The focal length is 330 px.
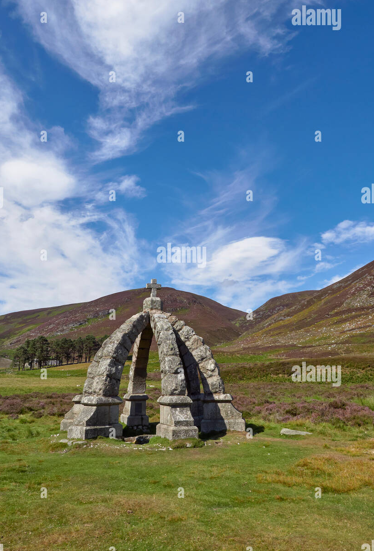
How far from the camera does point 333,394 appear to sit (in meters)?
31.7

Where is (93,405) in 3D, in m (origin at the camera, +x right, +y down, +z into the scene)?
(-4.55, 6.40, 16.21)

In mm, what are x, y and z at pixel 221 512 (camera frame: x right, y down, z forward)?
(835, 5735, 8014)

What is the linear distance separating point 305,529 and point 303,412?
17.6m

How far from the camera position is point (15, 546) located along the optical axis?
6215 millimetres

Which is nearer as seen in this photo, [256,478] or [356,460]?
[256,478]

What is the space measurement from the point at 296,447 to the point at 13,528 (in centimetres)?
1199

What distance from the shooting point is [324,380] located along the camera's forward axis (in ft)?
137

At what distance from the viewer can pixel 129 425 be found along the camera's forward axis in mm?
20655

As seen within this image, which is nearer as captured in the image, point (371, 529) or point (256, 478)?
point (371, 529)

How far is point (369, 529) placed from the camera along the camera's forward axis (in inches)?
286

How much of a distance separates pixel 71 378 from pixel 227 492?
5333 cm

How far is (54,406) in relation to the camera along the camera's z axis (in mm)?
27711

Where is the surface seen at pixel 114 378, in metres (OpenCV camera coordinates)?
(-3.80, 5.43, 17.26)

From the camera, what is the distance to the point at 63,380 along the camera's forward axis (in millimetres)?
53940

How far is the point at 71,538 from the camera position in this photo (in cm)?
646

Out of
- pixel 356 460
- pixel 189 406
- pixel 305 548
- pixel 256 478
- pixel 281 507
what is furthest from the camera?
pixel 189 406

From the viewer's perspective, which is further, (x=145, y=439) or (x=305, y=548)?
(x=145, y=439)

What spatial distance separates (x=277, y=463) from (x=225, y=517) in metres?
5.65

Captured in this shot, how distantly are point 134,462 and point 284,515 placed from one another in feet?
21.7

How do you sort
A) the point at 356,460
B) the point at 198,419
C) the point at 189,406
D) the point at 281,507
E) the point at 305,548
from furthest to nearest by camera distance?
the point at 198,419, the point at 189,406, the point at 356,460, the point at 281,507, the point at 305,548

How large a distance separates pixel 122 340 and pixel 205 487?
950cm

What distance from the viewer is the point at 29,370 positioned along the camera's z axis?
72032 millimetres
